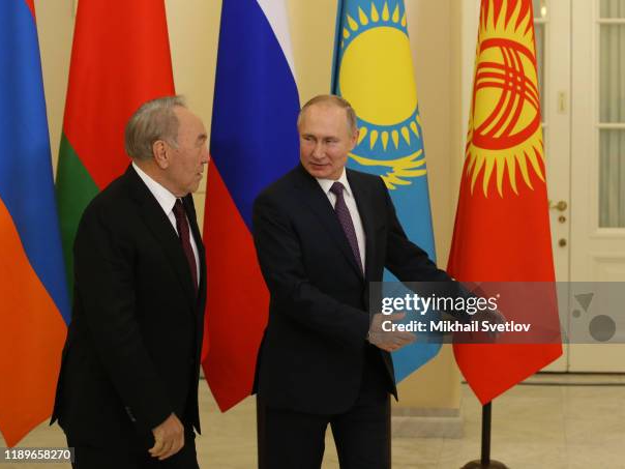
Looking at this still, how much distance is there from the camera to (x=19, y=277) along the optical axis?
3148mm

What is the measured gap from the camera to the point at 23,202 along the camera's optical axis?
3168 mm

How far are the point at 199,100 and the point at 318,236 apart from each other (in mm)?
2716

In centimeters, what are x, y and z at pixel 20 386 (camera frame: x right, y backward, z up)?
(-94, -316, -49)

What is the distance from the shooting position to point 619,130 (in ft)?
18.6

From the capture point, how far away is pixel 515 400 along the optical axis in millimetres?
5324

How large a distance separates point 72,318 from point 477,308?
1.14m

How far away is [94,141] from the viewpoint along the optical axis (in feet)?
11.0

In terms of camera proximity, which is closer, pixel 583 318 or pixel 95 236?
pixel 95 236

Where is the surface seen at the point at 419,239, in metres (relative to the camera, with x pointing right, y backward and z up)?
(0.41, -3.75, -0.02)

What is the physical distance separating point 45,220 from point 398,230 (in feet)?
3.94

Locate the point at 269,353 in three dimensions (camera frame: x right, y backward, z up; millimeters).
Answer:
(-113, -2574, -313)

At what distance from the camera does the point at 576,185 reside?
18.5 feet

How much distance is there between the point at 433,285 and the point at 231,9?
1426 mm

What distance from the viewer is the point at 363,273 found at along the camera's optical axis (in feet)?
8.36

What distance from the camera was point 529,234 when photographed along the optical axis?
3619 mm

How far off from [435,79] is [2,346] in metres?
2.34

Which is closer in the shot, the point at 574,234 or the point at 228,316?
the point at 228,316

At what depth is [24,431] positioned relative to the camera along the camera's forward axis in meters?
3.17

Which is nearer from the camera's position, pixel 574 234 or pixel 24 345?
pixel 24 345

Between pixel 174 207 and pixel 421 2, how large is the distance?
2.39 m

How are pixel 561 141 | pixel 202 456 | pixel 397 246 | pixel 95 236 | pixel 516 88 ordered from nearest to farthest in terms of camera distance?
pixel 95 236, pixel 397 246, pixel 516 88, pixel 202 456, pixel 561 141

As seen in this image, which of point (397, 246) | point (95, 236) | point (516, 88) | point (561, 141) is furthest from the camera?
point (561, 141)
